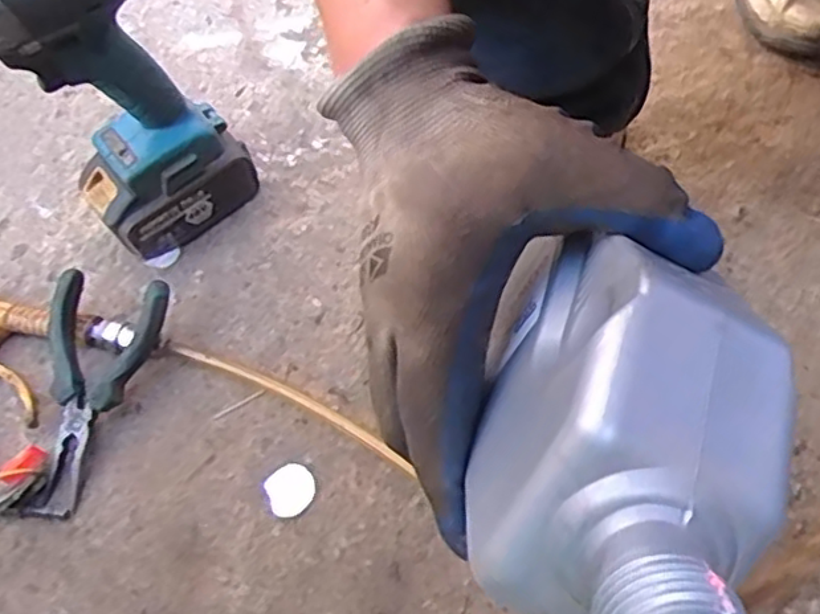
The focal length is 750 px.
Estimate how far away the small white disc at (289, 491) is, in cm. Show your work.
Endpoints: (289, 463), (289, 519)
Real size ≈ 3.5 cm
Apparent size = 519 − 463 = 56 px
Depth = focal length × real size / apparent size = 750 × 3.5 / 56 = 46.9 cm
